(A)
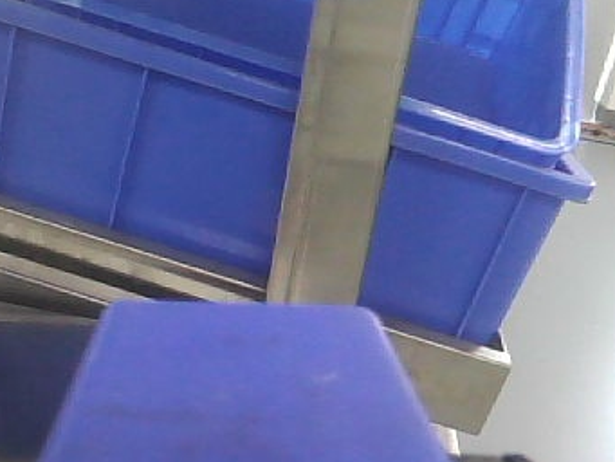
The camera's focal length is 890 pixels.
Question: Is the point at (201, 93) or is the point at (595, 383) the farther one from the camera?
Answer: the point at (595, 383)

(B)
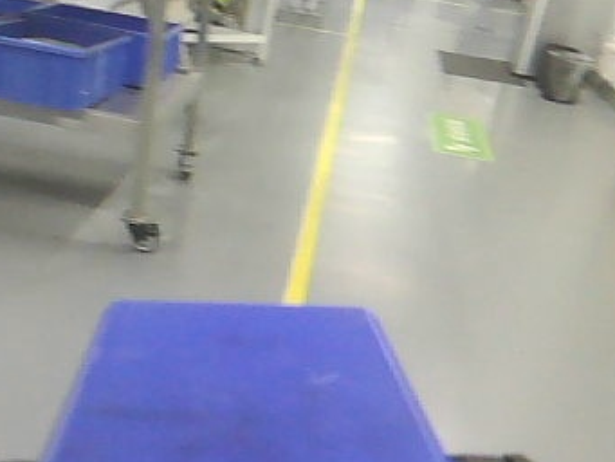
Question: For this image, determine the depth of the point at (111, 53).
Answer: ~253.3 cm

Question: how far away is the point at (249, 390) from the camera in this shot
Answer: ~10.3 cm

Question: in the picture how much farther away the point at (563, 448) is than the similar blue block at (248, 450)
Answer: ~184.5 cm

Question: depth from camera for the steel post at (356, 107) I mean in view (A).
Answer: ~59.8 cm

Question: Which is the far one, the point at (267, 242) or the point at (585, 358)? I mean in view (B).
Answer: the point at (267, 242)

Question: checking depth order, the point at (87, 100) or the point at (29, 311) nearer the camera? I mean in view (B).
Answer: the point at (29, 311)

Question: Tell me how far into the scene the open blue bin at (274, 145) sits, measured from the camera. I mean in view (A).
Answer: ~68.5 cm

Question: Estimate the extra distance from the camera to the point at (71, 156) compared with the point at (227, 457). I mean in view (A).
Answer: ~61.4 cm

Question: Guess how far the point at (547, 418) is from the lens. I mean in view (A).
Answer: ~192.0 cm

